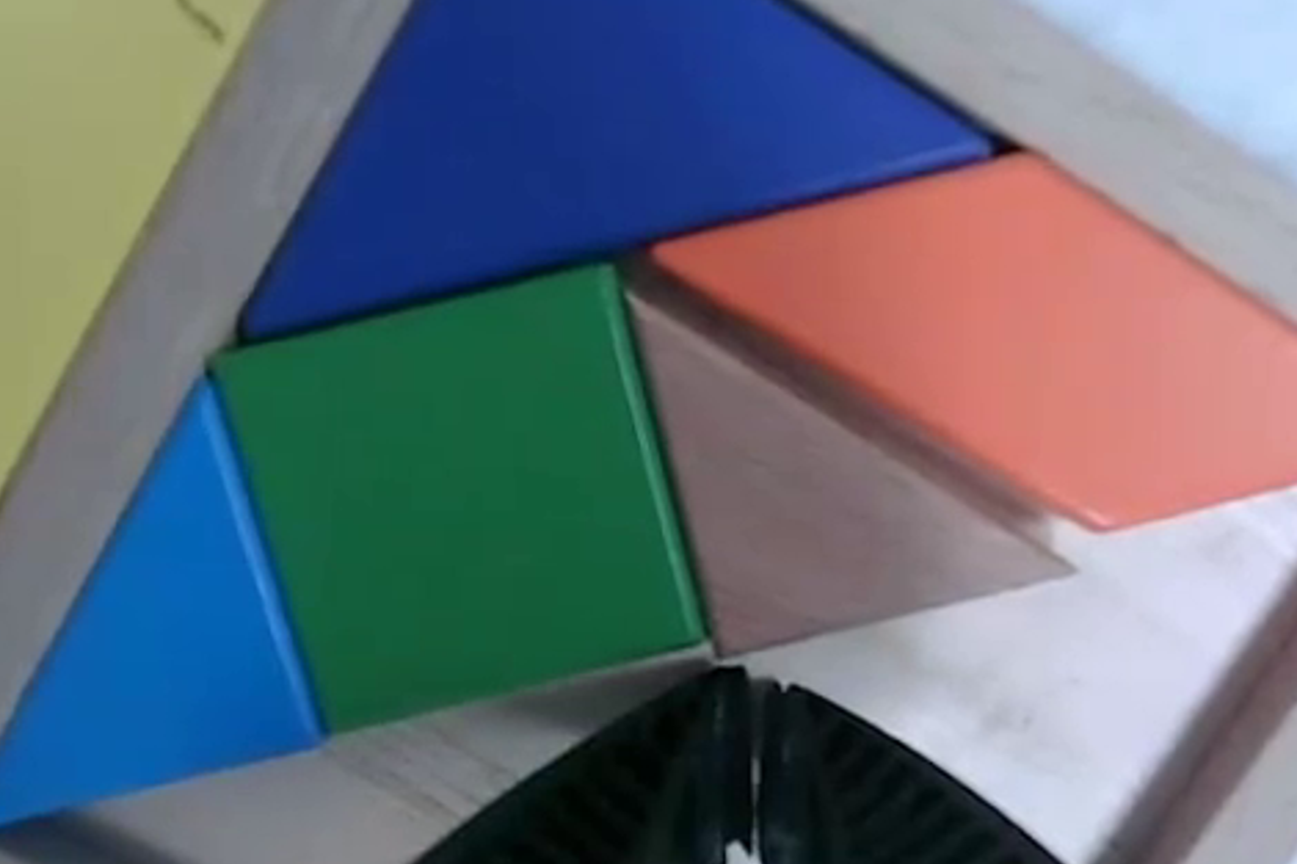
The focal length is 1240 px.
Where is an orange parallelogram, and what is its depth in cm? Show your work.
Position in the image: (1055, 327)
Endpoints: (975, 466), (1128, 220)
Size in pixels = √((1128 - 975)² + (466 - 220)²) = 290 px
Real size ≈ 2.6 cm
Distance = focal length · real size / size in pixels = 1240 · 2.6 / 290 = 11.1 cm
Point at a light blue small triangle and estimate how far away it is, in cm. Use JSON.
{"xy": [147, 658], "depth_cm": 11.2}
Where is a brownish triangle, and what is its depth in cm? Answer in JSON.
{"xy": [820, 506], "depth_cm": 11.3}
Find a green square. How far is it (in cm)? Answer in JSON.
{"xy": [451, 492], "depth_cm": 11.1}
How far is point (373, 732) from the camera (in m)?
0.123
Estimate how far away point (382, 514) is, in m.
0.111
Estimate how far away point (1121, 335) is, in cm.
11.3
